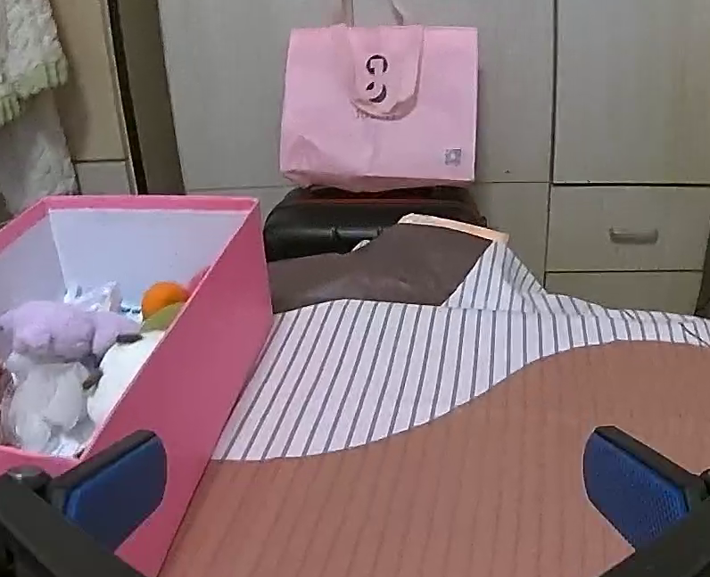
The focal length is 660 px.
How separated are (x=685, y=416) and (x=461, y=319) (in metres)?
0.200

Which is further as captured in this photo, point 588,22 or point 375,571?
point 588,22

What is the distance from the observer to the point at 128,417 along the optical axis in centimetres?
30.3

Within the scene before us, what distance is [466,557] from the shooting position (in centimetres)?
33.7

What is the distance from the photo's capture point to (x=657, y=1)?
1001 mm

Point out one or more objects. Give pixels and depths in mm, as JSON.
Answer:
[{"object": "box", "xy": [195, 361], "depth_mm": 384}, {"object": "bed cover", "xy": [454, 513], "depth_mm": 367}]

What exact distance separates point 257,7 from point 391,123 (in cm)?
32.8

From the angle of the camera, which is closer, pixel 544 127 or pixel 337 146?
pixel 337 146

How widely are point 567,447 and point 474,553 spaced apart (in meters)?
0.108

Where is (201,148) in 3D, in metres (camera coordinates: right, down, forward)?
(-0.293, -0.265, 1.227)

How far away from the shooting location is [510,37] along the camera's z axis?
106.8 centimetres

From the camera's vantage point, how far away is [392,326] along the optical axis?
0.539 metres

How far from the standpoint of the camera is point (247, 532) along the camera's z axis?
36.0cm

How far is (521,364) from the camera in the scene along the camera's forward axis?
1.597ft

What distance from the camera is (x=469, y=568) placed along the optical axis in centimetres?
33.1

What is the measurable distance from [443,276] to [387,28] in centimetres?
54.2

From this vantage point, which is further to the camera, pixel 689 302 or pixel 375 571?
pixel 689 302

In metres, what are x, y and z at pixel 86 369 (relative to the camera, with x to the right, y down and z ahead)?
(-0.181, 0.055, 0.423)
